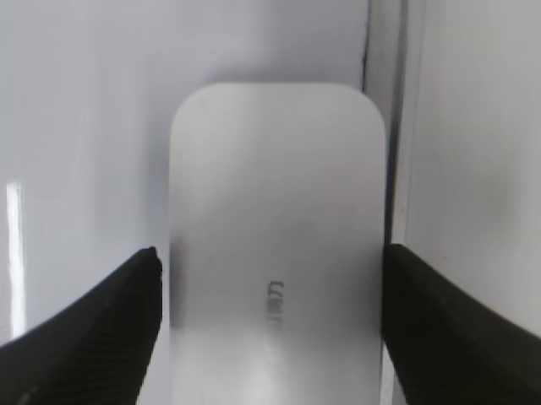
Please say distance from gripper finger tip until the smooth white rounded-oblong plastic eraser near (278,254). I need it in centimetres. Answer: 1.0 centimetres
